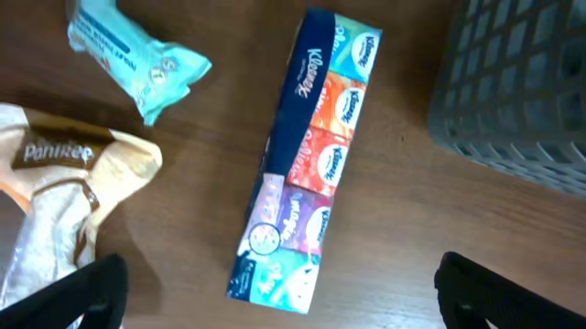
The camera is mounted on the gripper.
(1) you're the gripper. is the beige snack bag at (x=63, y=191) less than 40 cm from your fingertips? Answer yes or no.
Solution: yes
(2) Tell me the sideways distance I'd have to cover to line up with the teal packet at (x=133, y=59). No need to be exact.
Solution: left by 13 cm
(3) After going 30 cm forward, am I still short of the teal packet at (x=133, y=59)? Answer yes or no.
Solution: no
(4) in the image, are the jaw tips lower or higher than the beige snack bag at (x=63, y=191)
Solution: lower
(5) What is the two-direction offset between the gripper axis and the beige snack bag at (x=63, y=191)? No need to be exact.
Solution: left by 18 cm, down by 5 cm
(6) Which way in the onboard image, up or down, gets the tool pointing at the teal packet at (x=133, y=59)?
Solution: up
